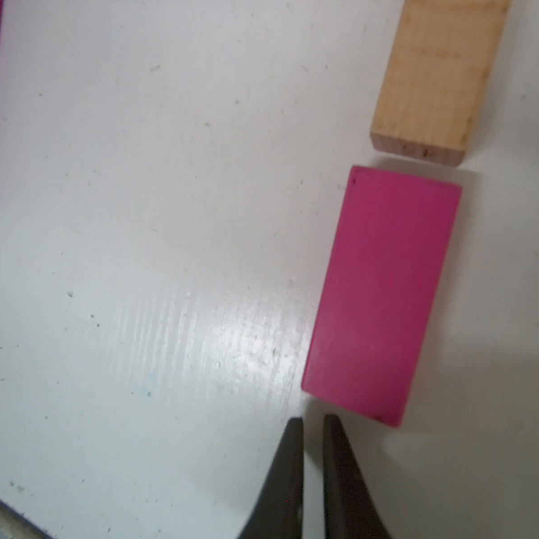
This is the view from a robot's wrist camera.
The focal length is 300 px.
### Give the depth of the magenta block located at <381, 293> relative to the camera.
8.2 cm

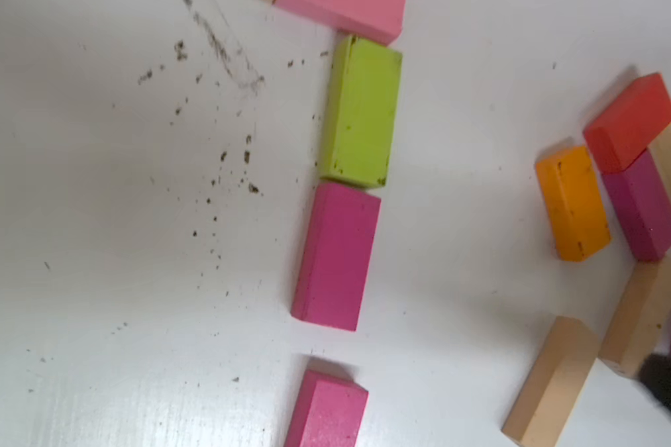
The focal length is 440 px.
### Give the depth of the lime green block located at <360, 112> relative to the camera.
20.1 cm

